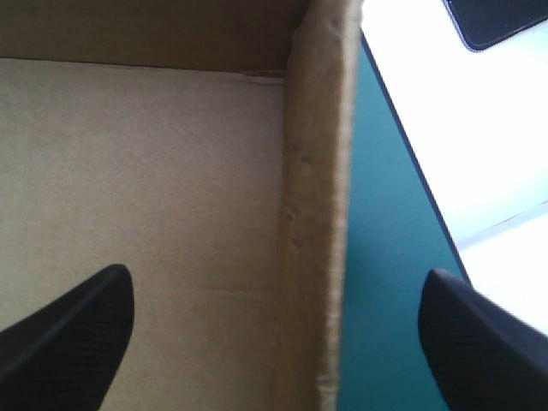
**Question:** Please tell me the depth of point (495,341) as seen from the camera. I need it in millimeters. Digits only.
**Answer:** 86

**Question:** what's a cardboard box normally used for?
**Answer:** storing or shipping things

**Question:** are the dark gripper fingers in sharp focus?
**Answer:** no, they look blurry and out of focus.

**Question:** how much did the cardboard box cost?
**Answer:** can't tell from the photo

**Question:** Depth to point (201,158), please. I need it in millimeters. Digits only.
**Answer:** 191

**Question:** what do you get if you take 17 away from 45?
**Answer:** 45 minus 17 is 28.

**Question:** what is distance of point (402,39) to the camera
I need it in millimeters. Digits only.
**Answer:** 200

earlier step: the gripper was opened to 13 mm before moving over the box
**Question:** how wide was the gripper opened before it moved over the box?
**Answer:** it was opened to 13 mm.

